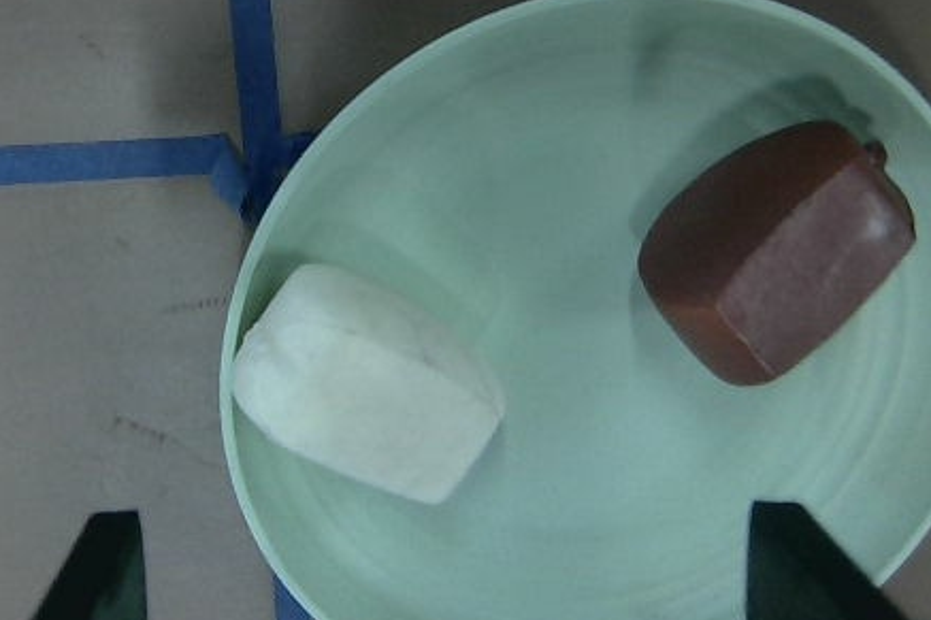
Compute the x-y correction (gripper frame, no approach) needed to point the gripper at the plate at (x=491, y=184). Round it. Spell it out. right by two centimetres and up by five centimetres
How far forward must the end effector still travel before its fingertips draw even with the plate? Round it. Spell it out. ten centimetres
